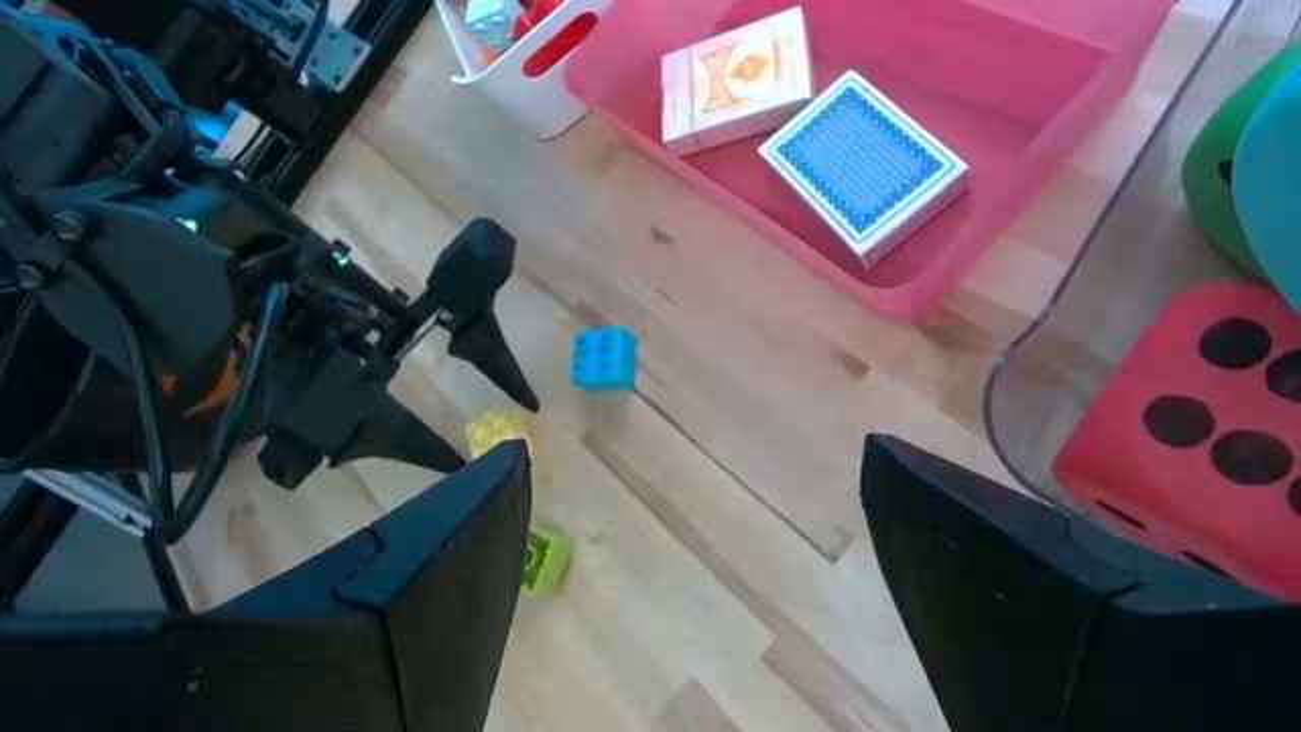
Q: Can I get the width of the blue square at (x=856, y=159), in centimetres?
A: Roughly 5.3 cm
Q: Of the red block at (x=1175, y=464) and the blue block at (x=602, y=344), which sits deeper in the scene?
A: The blue block
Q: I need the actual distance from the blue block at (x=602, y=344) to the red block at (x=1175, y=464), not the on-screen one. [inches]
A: Roughly 10.4 in
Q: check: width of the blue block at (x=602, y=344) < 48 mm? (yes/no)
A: Yes
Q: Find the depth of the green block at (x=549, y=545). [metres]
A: Roughly 0.368 m
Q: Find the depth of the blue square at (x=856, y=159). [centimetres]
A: Roughly 34.3 cm
